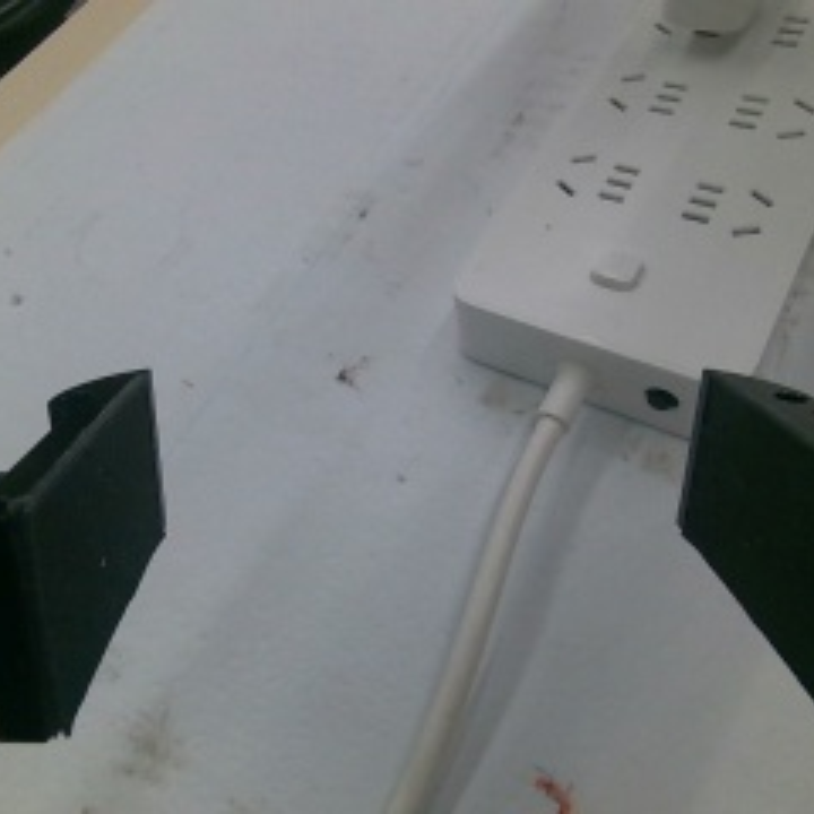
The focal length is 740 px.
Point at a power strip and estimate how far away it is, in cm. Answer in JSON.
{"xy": [629, 279], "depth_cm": 20.1}
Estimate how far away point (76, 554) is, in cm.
7.9
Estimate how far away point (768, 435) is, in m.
0.088
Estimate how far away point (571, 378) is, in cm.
20.5
